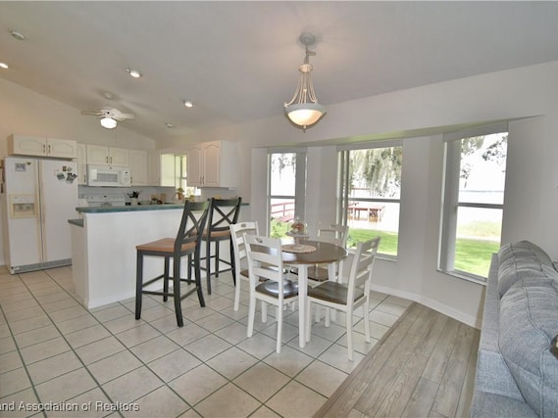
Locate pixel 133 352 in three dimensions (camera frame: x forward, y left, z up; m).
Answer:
(2.25, 1.16, -1.15)

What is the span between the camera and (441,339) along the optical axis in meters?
2.58

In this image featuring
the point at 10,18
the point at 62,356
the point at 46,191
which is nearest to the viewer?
the point at 62,356

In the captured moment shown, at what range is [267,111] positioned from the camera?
159 inches

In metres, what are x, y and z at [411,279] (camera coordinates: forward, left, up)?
(3.50, -1.62, -0.86)

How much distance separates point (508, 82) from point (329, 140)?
1.82 m

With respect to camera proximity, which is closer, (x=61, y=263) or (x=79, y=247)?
(x=79, y=247)

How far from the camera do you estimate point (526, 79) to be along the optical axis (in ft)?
7.77

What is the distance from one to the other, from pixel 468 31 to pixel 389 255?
251cm

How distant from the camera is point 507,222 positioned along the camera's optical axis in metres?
2.61

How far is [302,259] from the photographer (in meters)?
2.30

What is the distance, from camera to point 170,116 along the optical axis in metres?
4.90

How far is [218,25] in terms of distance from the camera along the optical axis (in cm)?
251

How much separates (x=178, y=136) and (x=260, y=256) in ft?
14.3

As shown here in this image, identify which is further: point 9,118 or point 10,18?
point 9,118

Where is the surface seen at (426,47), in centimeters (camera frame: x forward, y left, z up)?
(240, -123, 135)

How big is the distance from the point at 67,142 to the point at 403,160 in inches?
202

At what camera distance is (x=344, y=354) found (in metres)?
2.31

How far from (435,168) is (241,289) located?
2758 millimetres

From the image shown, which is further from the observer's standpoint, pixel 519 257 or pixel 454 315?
pixel 454 315

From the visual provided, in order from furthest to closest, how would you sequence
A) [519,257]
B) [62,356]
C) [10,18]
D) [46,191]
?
[46,191] > [10,18] > [62,356] > [519,257]

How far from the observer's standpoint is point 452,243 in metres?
3.17

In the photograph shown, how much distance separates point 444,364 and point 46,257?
17.7 ft
